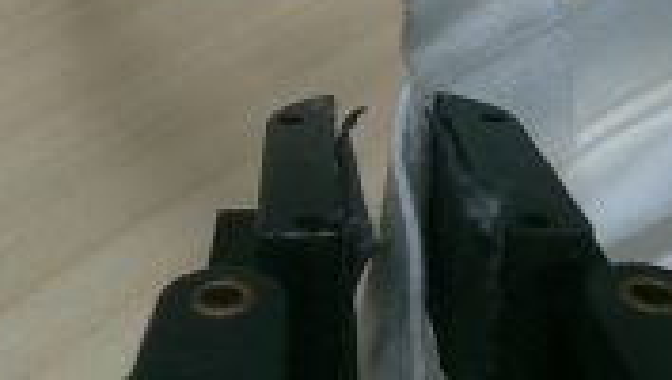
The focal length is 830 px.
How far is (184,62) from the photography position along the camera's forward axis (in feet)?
0.572

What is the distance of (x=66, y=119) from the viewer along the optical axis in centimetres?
16.8

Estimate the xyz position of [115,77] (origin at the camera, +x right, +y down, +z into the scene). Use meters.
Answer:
(-0.047, -0.024, 0.172)

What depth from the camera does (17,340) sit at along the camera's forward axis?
15.1 centimetres

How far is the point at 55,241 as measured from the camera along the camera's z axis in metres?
0.158

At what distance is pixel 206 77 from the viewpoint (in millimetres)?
174

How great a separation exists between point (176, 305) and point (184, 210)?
9.3 cm

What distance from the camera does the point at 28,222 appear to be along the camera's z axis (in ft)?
0.523

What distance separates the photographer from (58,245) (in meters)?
0.158

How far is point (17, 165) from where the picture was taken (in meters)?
0.163

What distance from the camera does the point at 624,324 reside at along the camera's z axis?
67 mm

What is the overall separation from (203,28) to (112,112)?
2.7 centimetres

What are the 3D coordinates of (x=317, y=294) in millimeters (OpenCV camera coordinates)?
(-2, 10, 80)

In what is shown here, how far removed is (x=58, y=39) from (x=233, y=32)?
38mm

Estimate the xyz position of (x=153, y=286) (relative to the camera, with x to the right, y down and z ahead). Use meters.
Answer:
(-0.034, 0.018, 0.156)
